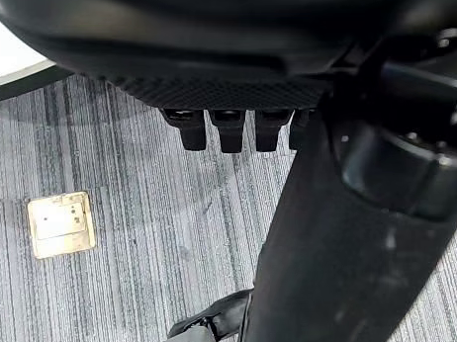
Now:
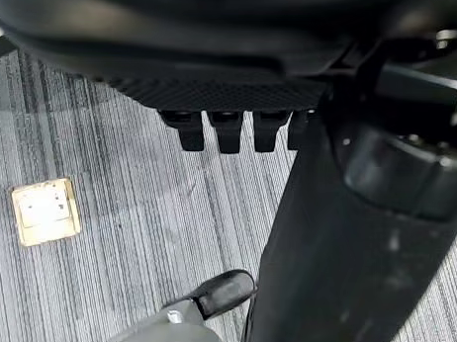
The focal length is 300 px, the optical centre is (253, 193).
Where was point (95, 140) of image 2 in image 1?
[114, 155]
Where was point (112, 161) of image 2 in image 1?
[130, 177]
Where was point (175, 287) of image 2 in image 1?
[187, 305]
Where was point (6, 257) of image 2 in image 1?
[18, 269]
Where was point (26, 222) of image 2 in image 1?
[40, 235]
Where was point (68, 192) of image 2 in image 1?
[85, 205]
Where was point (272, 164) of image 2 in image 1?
hidden
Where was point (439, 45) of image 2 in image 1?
on the gripper
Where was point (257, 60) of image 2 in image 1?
on the gripper
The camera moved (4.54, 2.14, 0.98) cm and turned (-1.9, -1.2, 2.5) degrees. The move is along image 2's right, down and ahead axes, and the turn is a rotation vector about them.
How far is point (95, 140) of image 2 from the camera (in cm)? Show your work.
Match in image 1: (114, 155)
Lens distortion: small
Without the rotation = (114, 155) rotated by (1.9, 1.2, -2.5) degrees = (119, 151)
Parallax in x = 119 - 95 = 24 px
Pixels from centre = 119 - 253 = -134 px
Depth = (focal length * move right - pixels from centre * move ahead) / parallax = (300 * 4.54 - (-134) * 0.98) / 24 = (1362 - (-131.32)) / 24 = 1493.32 / 24 = 62.2 cm
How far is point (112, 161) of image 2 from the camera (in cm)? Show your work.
Match in image 1: (130, 177)
Lens distortion: small
Without the rotation = (130, 177) rotated by (1.9, 1.2, -2.5) degrees = (136, 172)
Parallax in x = 136 - 112 = 24 px
Pixels from centre = 136 - 253 = -117 px
Depth = (focal length * move right - pixels from centre * move ahead) / parallax = (300 * 4.54 - (-117) * 0.98) / 24 = (1362 - (-114.66)) / 24 = 1476.66 / 24 = 61.5 cm
